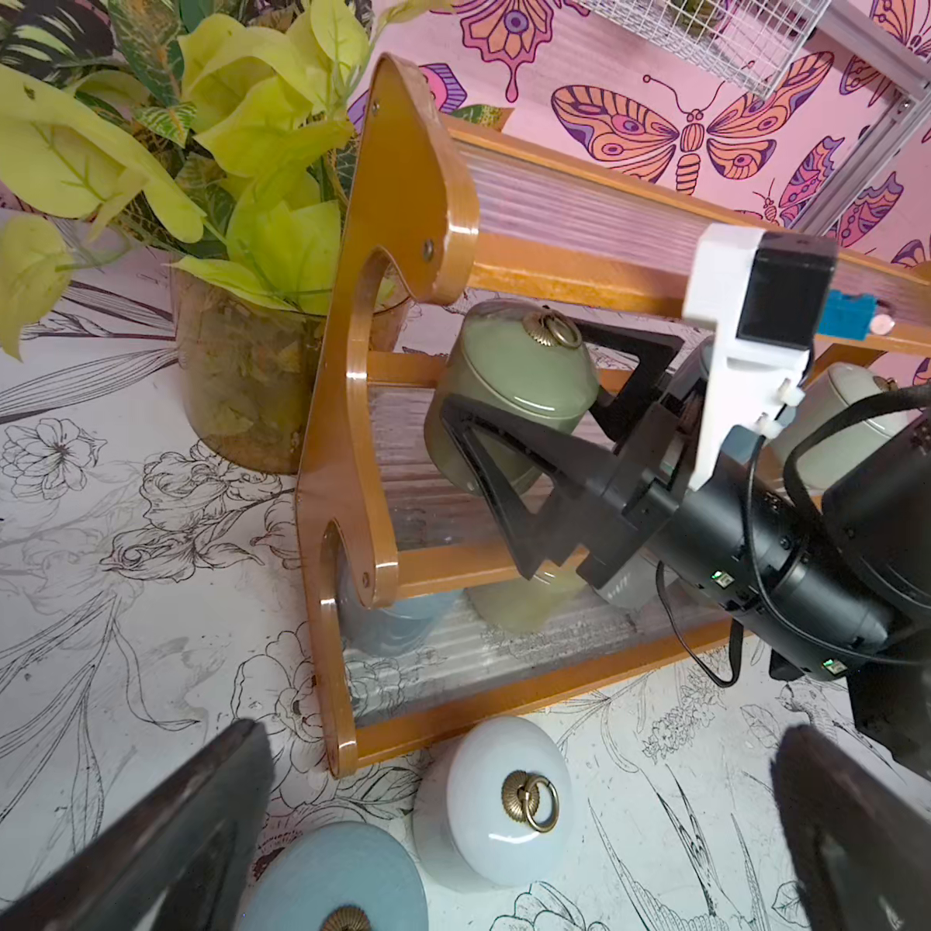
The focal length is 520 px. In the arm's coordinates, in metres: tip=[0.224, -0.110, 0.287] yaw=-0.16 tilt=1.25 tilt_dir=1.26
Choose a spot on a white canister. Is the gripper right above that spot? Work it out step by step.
White canister: at (486, 845)
Where the gripper would land: (347, 877)
Offset right in the picture: about 0.066 m
Offset up in the picture: about 0.016 m
Picture right, in the arm's axes = (cos(yaw), sin(yaw)) = (cos(-0.16), sin(-0.16)) = (0.987, -0.159)
Picture up, in the arm's axes = (-sin(yaw), cos(yaw)) = (0.159, 0.987)
Move = offset right * picture right + offset up * picture up = 0.066 * (0.987, -0.159) + 0.016 * (0.159, 0.987) = (0.068, 0.005) m
Goal = tip + move = (0.224, -0.110) + (0.068, 0.005) = (0.292, -0.105) m
Length of the move = sqrt(0.068^2 + 0.005^2) = 0.068 m
Lined up (within 0.02 m)? 0.068 >= 0.02, so no
